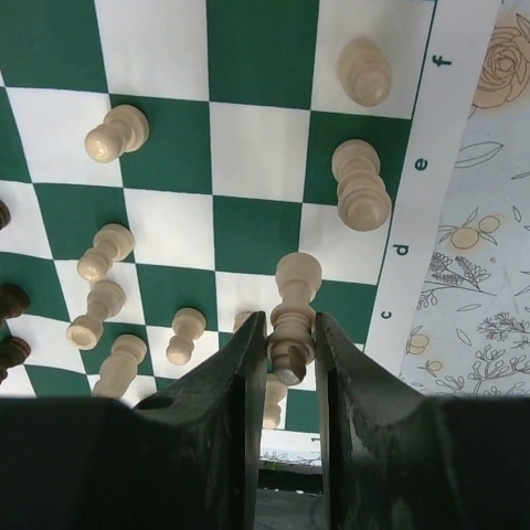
<question>Which side of the dark brown pawn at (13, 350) are the jaws on in the picture, left or right?
1) left 2) right</question>
<answer>2) right</answer>
<question>Would a straight-line move of 10 cm from the gripper's fingertips be enough to reach the board at (226, 192)?
1) No 2) Yes</question>
<answer>2) Yes</answer>
<question>The dark brown pawn won't move. To reach it, does the board at (226, 192) go up or down in the image?
1) down 2) up</question>
<answer>1) down</answer>
<question>Hey, if I nudge the gripper 1 cm forward, are the fingertips going to end up past the dark brown pawn?
1) Yes 2) No</question>
<answer>2) No</answer>
